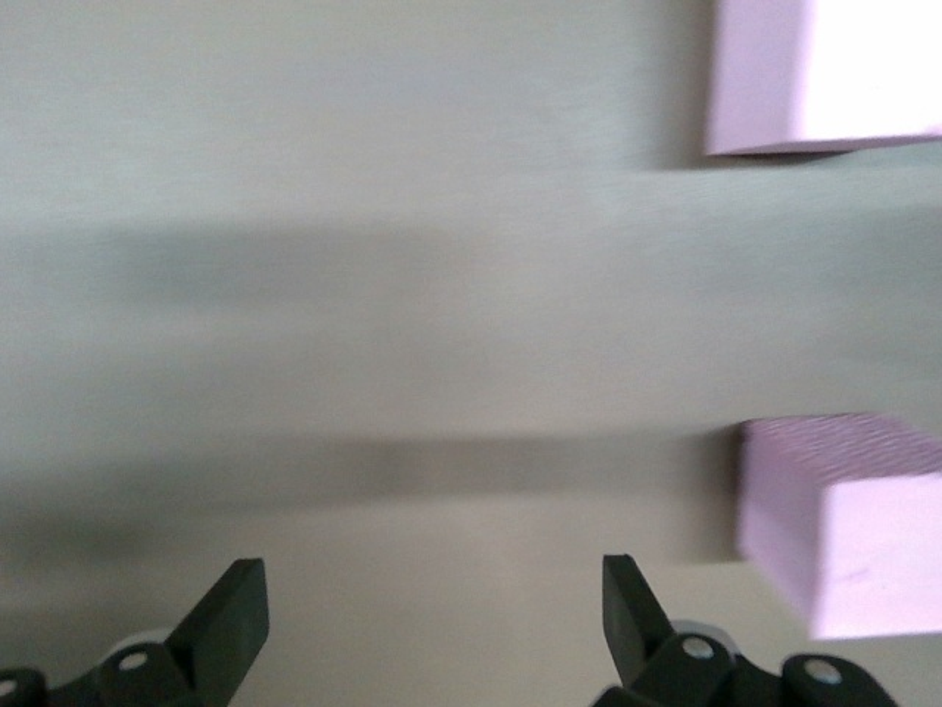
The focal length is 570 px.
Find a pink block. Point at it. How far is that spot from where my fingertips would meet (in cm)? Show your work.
Where the fingertips would meet: pixel (436, 563), depth ≈ 16.4 cm
Pink block: pixel (842, 489), depth ≈ 19.2 cm
Forward = object depth - fingertip depth = 19.2 - 16.4 = 2.8 cm
Right of the fingertips ≈ 13.6 cm
Down from the fingertips ≈ -1.4 cm
Total distance = √(forward² + right² + down²) = √(2.8² + 13.6² + (-1.4)²) = 14.0 cm
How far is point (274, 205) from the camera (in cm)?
21.9
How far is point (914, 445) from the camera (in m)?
0.218
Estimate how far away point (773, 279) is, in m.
0.231
